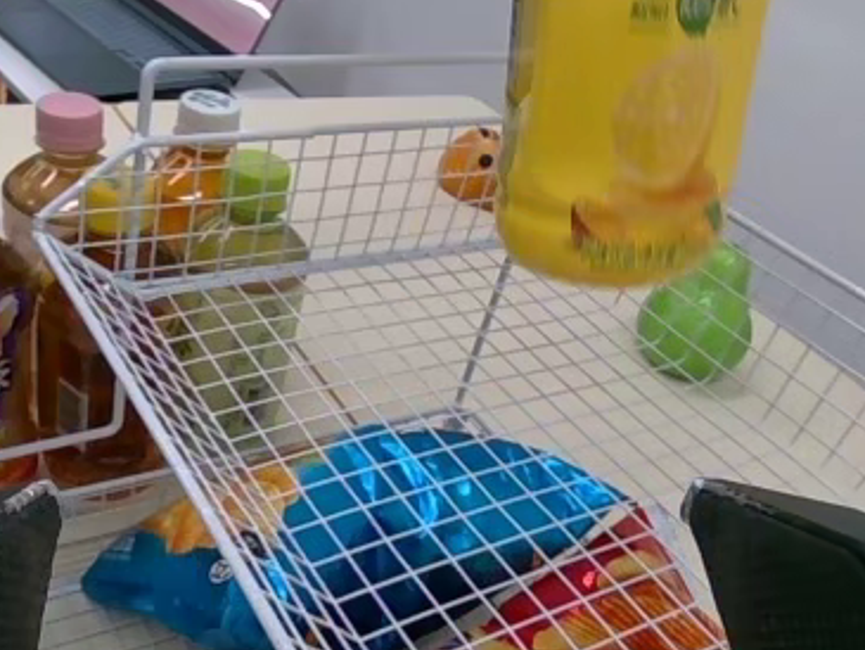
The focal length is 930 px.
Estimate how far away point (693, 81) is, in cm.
18.2
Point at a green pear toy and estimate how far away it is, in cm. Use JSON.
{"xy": [693, 319], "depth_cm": 59.3}
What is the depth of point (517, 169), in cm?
20.4
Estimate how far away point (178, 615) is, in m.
0.316
